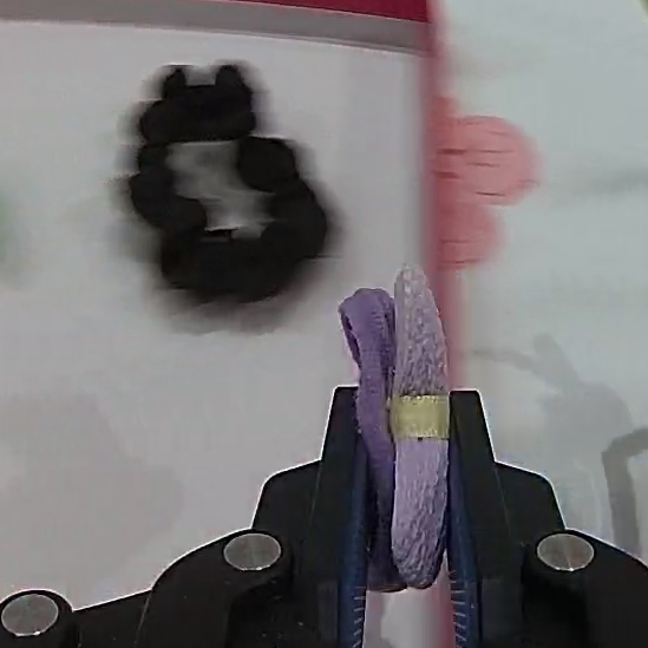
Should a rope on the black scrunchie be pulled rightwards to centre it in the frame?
yes
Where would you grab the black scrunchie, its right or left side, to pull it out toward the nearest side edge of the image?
left
